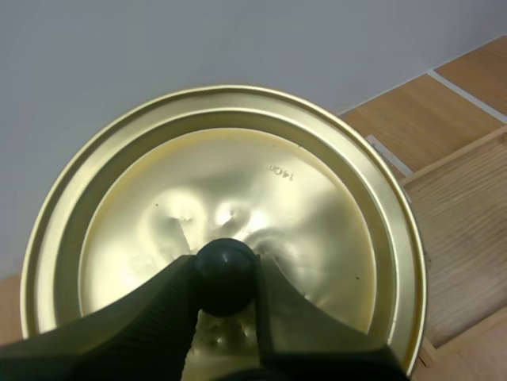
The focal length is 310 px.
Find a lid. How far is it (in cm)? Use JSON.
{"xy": [249, 164], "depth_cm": 14.8}
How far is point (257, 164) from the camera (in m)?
0.148
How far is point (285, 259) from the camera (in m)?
0.141
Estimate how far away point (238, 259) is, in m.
0.117
